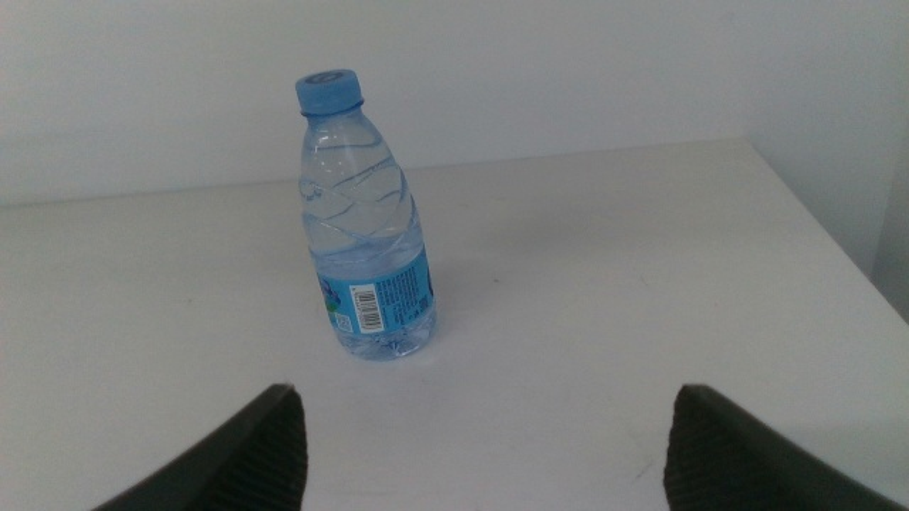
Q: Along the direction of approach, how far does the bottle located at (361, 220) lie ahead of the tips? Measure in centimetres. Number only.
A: 22.4
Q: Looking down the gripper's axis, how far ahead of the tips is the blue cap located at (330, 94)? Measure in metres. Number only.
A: 0.222
